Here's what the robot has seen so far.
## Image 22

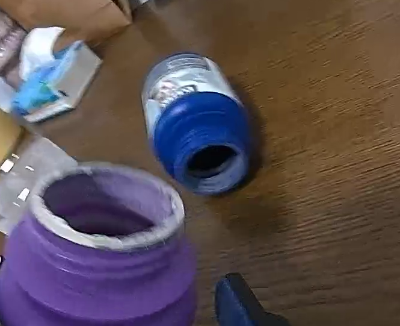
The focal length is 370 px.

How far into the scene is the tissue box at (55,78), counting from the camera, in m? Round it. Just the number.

0.48

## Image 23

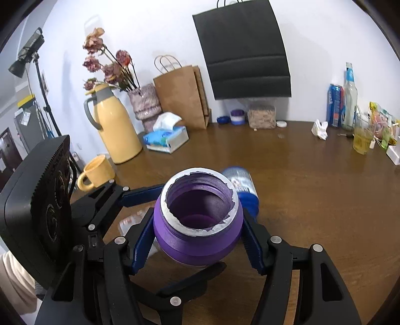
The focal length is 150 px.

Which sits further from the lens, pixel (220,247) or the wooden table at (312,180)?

wooden table at (312,180)

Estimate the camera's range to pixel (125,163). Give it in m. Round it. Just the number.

0.54

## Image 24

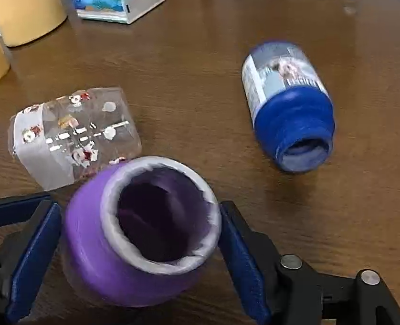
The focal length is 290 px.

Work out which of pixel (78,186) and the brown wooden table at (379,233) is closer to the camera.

brown wooden table at (379,233)

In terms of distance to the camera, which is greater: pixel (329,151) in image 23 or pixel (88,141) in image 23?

pixel (88,141) in image 23

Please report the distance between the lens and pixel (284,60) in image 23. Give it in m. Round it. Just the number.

0.29

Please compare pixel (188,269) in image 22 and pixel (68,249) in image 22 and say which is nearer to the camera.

pixel (68,249) in image 22

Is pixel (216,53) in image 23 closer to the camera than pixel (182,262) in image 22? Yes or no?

No

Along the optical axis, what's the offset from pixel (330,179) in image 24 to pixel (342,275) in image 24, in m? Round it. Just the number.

-0.05

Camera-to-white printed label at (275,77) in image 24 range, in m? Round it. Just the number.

0.20

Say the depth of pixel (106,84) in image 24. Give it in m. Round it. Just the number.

0.32

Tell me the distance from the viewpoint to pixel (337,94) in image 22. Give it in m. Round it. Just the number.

0.23

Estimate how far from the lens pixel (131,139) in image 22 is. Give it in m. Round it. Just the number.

0.35

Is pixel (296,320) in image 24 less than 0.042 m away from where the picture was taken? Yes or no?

No

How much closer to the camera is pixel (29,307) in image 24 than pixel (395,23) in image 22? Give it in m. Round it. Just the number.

0.16

